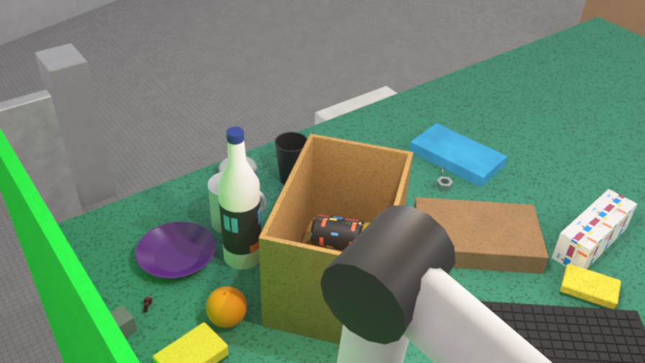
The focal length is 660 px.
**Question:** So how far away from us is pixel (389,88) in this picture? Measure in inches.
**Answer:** About 103.4 inches.

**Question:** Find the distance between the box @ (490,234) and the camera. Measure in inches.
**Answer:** Estimated at 51.6 inches.

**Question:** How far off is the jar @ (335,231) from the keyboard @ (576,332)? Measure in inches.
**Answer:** Somewhere around 18.4 inches.

